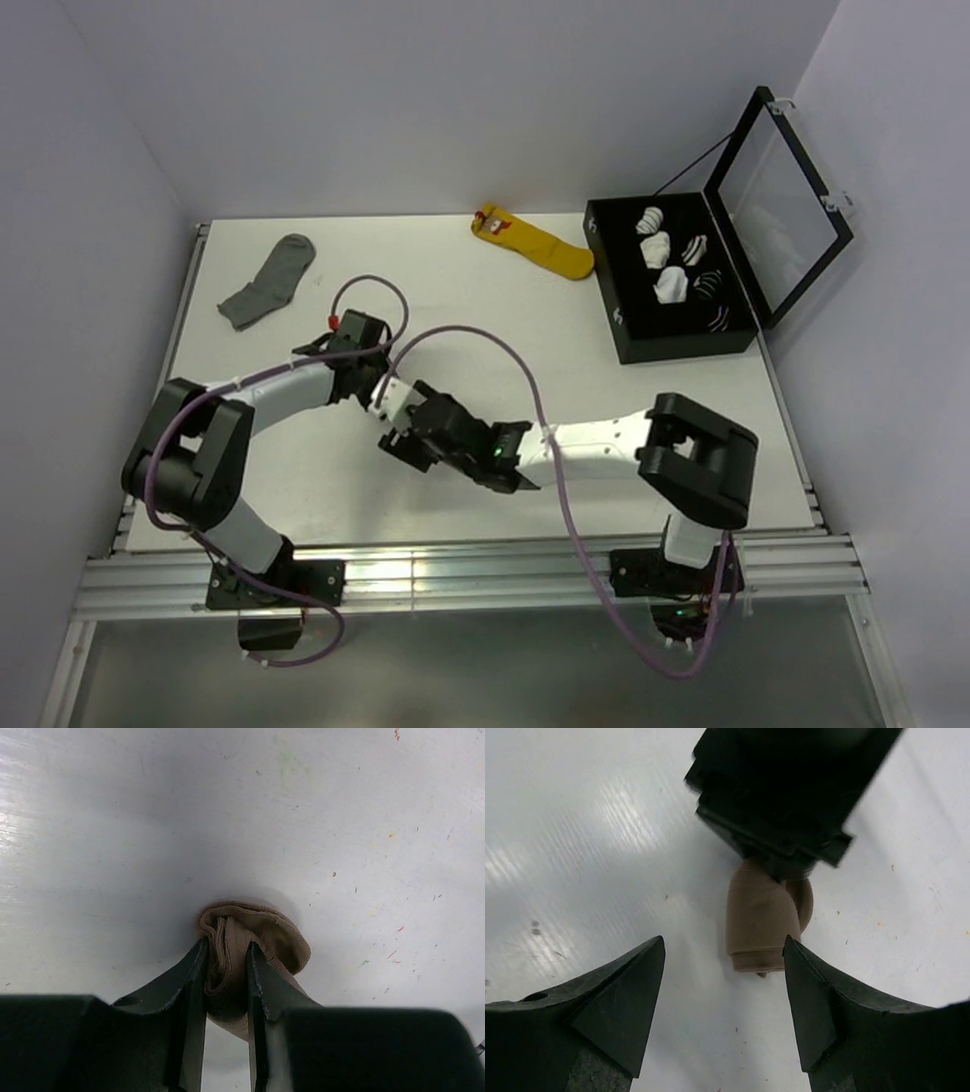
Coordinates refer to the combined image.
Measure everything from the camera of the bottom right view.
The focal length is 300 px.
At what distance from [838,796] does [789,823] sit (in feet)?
0.069

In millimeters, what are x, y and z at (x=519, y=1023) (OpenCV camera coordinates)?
(-37, 20, 51)

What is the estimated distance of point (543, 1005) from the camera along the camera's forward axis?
0.067 m

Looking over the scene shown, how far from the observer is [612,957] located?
199 mm

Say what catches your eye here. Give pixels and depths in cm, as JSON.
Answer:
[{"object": "rolled sock", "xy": [760, 925], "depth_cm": 18.5}]

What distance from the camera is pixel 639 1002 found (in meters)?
0.112

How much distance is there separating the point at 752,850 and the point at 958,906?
0.241 metres

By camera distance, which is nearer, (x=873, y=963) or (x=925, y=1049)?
(x=925, y=1049)

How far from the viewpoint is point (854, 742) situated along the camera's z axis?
0.346 feet

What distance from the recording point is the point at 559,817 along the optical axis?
200 mm

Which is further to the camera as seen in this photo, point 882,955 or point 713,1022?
point 882,955

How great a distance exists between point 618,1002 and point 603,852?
0.467ft

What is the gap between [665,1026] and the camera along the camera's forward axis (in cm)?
20.3

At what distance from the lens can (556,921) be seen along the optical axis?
0.192m

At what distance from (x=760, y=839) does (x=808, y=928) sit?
5.22 inches

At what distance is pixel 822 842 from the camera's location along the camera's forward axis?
0.118m

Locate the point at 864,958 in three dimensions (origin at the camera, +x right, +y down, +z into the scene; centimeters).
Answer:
(11.3, 4.3, 25.5)

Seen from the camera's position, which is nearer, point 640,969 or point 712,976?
point 640,969
